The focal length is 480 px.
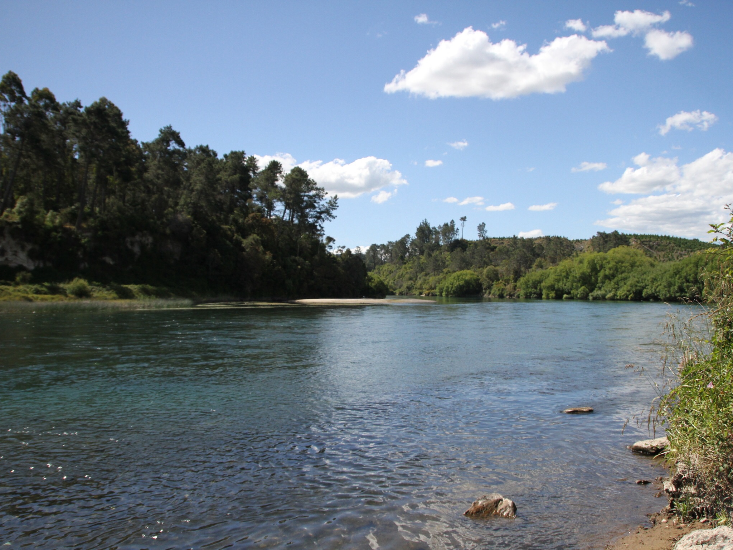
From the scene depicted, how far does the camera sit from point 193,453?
11753mm

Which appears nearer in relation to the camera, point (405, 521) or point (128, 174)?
point (405, 521)

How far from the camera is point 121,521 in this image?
8.39m

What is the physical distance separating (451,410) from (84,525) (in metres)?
10.8

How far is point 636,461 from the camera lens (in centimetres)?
1120

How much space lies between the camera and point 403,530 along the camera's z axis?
8118mm

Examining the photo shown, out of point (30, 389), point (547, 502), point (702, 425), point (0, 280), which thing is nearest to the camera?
point (702, 425)

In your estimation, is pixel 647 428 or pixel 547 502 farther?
pixel 647 428

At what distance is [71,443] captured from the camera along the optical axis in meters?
12.4

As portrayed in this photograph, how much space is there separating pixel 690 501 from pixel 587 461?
11.4ft

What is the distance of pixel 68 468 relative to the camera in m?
10.8

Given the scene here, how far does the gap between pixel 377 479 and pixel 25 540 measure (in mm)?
6216

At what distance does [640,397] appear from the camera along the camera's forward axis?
17579 mm

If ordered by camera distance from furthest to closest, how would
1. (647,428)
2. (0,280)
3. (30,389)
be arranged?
1. (0,280)
2. (30,389)
3. (647,428)

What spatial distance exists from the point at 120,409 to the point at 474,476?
11.6m

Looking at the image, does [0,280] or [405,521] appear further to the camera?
[0,280]

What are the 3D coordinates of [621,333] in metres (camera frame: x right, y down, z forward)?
(21.74, 4.99, 39.94)

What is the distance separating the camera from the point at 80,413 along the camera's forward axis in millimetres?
15088

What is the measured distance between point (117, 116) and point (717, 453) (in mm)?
89712

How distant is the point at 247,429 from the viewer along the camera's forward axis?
13.7m

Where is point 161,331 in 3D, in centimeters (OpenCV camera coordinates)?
(-1628, 449, 3825)

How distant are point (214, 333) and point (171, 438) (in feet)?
83.7

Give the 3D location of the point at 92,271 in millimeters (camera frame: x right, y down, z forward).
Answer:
(-41830, -552, 73994)
